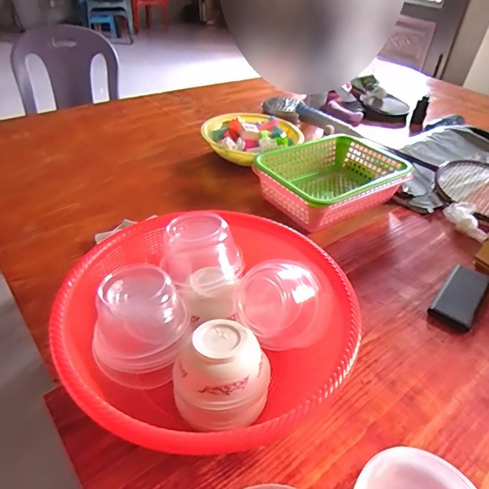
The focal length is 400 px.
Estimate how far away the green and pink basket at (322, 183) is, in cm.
86.3
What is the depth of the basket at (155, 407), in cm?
49.8
